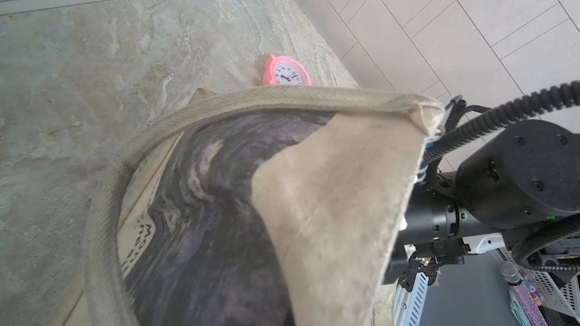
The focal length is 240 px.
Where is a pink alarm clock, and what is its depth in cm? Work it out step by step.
Location: (287, 77)
Endpoints: (263, 69), (306, 70)
Apparent span = √((306 − 263)² + (70 − 69)²) = 43 px
Real span ≈ 10.3 cm
Distance = focal length × real span / apparent span = 240 × 10.3 / 43 = 57.5 cm
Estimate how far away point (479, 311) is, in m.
0.628
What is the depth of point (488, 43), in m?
0.567
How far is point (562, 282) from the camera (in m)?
0.739
